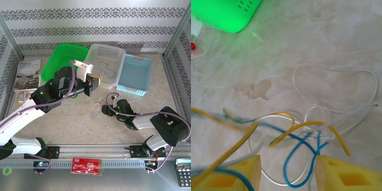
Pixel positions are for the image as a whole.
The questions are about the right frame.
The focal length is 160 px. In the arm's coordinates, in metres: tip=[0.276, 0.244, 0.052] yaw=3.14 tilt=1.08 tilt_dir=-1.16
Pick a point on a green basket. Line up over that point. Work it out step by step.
Green basket: pixel (224, 12)
Going straight down, the gripper lands at: (321, 168)
Error right in the image ≈ -0.109 m
Error up in the image ≈ 0.224 m
Image right, in the arm's axes = (cos(yaw), sin(yaw)) = (cos(3.14), sin(3.14)) = (-1.000, 0.002)
Image up, in the arm's axes = (-sin(yaw), cos(yaw)) = (-0.002, -1.000)
Move = error right × image right + error up × image up = -0.109 × (-1.000, 0.002) + 0.224 × (-0.002, -1.000) = (0.109, -0.224) m
Goal = tip + move = (0.276, 0.244) + (0.109, -0.224) = (0.385, 0.020) m
Length of the move = √(0.109² + (-0.224)²) = 0.249 m
Already lined up (within 0.02 m)? 0.249 ≥ 0.02, so no
